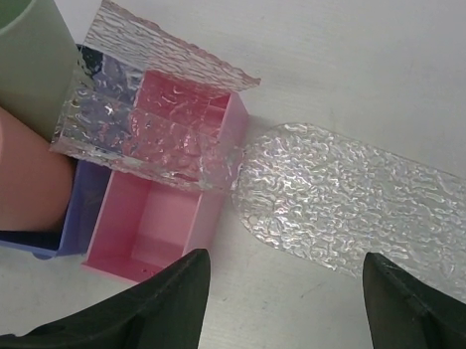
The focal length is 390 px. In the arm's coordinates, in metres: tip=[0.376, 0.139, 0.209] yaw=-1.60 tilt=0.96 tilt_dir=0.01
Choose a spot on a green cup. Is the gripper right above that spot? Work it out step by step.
Green cup: at (26, 46)
Going straight down, the gripper lands at: (303, 252)
Offset right in the image: about -0.165 m
Offset up in the image: about 0.128 m
Image right, in the arm's axes = (cos(yaw), sin(yaw)) = (cos(-1.60), sin(-1.60)) = (-0.029, -1.000)
Image up, in the arm's axes = (-sin(yaw), cos(yaw)) = (1.000, -0.029)
Move = offset right * image right + offset up * image up = -0.165 * (-0.029, -1.000) + 0.128 * (1.000, -0.029) = (0.133, 0.161) m
Goal = tip + move = (0.376, 0.139) + (0.133, 0.161) = (0.509, 0.300) m
Length of the move = sqrt(0.133^2 + 0.161^2) = 0.209 m
Lined up (within 0.02 m)? 0.209 >= 0.02, so no
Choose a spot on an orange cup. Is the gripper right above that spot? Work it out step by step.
Orange cup: at (23, 180)
Going straight down, the gripper lands at: (303, 252)
Offset right in the image: about -0.170 m
Offset up in the image: about 0.047 m
Image right, in the arm's axes = (cos(yaw), sin(yaw)) = (cos(-1.60), sin(-1.60)) = (-0.029, -1.000)
Image up, in the arm's axes = (-sin(yaw), cos(yaw)) = (1.000, -0.029)
Move = offset right * image right + offset up * image up = -0.170 * (-0.029, -1.000) + 0.047 * (1.000, -0.029) = (0.052, 0.169) m
Goal = tip + move = (0.376, 0.139) + (0.052, 0.169) = (0.428, 0.308) m
Length of the move = sqrt(0.052^2 + 0.169^2) = 0.177 m
Lined up (within 0.02 m)? 0.177 >= 0.02, so no
